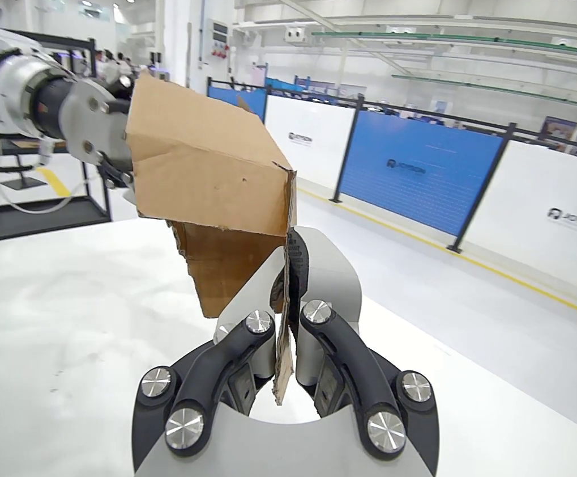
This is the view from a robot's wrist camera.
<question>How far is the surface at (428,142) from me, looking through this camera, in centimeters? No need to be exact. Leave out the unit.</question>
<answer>257</answer>
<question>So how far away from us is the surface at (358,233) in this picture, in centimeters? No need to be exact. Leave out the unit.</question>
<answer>263</answer>
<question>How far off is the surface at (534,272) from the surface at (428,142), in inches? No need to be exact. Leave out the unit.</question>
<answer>61</answer>
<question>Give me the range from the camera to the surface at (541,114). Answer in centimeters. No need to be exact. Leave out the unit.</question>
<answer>347</answer>
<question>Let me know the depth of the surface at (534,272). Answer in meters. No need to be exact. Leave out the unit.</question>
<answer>2.24</answer>
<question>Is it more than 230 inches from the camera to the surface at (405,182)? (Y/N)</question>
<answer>N</answer>
